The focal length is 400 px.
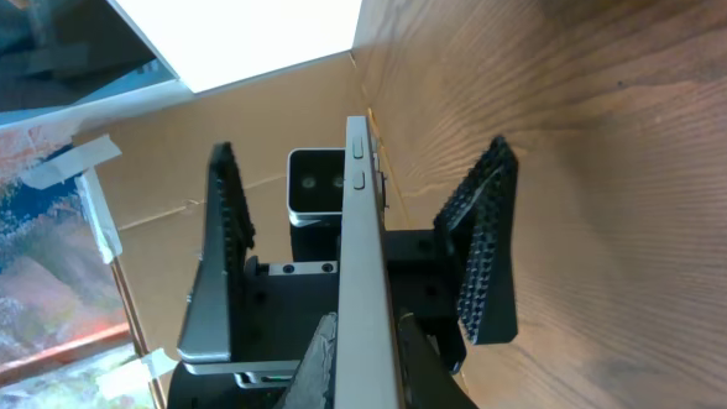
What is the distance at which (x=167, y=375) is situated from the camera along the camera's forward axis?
29.78 inches

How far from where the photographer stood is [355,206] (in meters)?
0.11

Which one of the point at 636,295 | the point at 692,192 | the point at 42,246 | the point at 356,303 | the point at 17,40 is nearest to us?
the point at 356,303

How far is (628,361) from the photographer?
321mm

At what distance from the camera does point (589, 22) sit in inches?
9.86

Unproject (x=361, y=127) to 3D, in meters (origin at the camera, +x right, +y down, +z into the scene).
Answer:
(-0.001, -0.027, 0.143)

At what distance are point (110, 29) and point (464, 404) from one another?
76.8cm

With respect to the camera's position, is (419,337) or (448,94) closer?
(419,337)

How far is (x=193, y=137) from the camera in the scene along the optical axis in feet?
2.62

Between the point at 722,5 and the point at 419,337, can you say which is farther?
the point at 722,5

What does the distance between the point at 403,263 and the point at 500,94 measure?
248mm

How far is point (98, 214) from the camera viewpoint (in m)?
0.76

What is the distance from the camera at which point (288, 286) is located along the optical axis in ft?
0.61

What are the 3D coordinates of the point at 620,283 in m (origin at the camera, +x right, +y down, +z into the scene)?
(0.191, 0.059, 0.301)

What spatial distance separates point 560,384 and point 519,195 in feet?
0.72

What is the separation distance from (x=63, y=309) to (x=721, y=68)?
0.95 metres

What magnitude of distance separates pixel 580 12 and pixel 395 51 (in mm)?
375

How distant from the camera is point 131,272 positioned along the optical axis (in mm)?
762

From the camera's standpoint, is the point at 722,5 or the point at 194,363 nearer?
the point at 194,363

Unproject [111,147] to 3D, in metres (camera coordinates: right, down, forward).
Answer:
(-0.495, -0.112, 0.773)

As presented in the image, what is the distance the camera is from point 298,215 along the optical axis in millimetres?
220

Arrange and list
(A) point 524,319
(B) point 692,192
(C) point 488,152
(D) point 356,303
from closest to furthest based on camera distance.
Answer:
(D) point 356,303, (C) point 488,152, (B) point 692,192, (A) point 524,319

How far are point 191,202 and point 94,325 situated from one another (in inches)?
11.46
